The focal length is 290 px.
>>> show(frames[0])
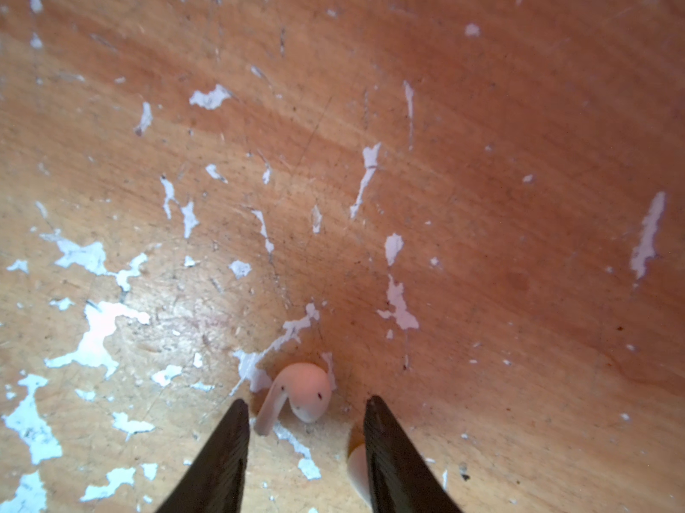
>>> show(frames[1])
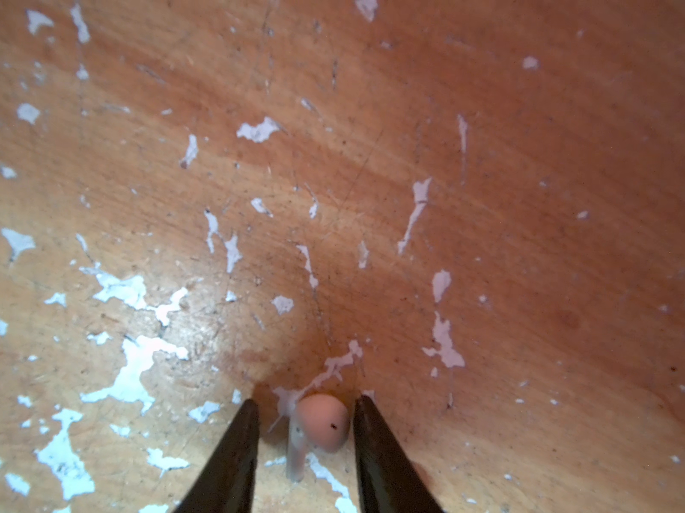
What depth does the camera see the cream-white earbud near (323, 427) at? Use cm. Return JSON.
{"estimate_cm": 9.1}

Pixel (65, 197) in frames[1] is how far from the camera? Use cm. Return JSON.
{"estimate_cm": 7.5}

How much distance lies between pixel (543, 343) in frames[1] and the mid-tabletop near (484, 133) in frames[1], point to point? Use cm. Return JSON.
{"estimate_cm": 7.0}

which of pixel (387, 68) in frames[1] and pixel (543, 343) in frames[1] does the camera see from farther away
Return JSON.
{"estimate": "pixel (543, 343) in frames[1]"}

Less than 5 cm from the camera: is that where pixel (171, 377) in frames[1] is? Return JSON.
{"estimate": false}

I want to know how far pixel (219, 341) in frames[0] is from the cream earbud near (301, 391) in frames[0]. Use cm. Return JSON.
{"estimate_cm": 3.2}

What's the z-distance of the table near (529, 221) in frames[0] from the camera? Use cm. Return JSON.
{"estimate_cm": 10.7}

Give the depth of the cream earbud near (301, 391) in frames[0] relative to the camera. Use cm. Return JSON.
{"estimate_cm": 9.7}

